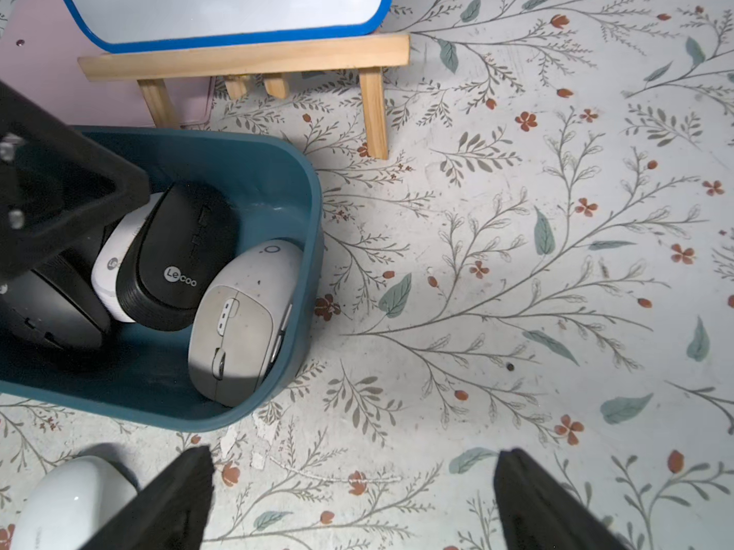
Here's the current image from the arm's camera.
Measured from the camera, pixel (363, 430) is 0.22 metres away.
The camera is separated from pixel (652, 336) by 0.22 metres.
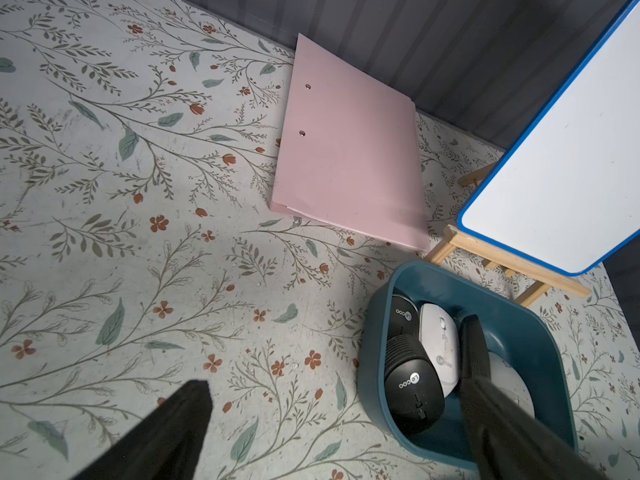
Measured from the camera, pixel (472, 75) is 0.49 metres away.
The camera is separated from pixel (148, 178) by 0.28 metres.
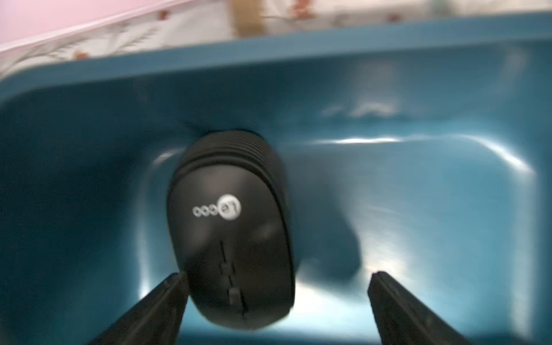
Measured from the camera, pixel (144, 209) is 0.11 metres away.
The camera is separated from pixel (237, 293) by 0.08 metres.
